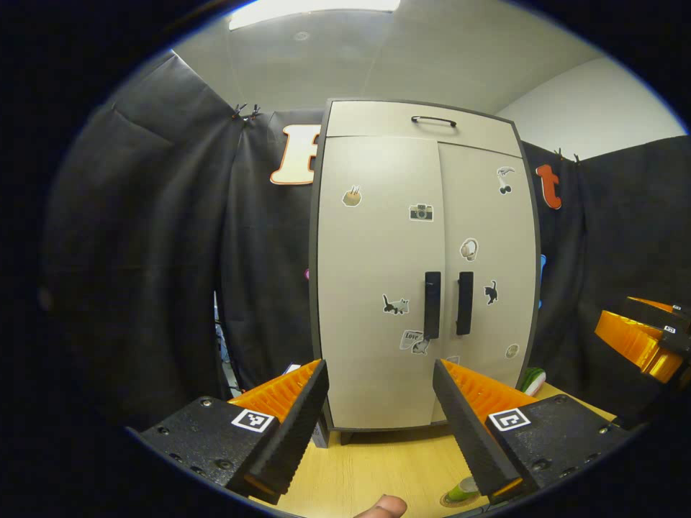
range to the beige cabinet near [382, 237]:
401 millimetres
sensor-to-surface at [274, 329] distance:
801 millimetres
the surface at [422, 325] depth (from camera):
387 millimetres
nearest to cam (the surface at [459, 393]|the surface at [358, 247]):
The surface at [459, 393]
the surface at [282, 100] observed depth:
1596 millimetres
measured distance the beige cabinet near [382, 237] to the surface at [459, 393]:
336 millimetres
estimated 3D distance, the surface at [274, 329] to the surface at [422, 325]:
604 millimetres
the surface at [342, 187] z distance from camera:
414 millimetres
